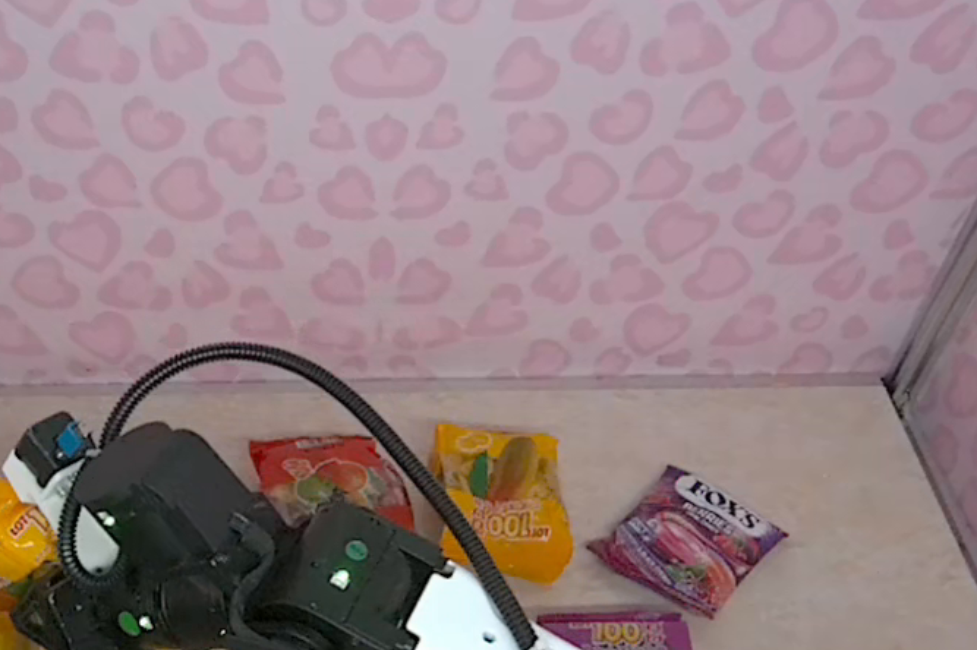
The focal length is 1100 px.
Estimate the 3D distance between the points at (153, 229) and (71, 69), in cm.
17.8
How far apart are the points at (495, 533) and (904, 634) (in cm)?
40.2
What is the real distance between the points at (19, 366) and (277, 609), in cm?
82.1
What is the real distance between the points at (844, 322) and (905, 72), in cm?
30.5
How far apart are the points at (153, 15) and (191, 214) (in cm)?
20.4
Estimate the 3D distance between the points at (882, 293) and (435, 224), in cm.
50.1
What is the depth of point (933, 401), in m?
1.235
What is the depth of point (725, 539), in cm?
106.1
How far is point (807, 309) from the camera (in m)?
1.202
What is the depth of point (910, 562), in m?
1.087
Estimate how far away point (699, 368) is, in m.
1.260
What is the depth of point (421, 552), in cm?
52.3
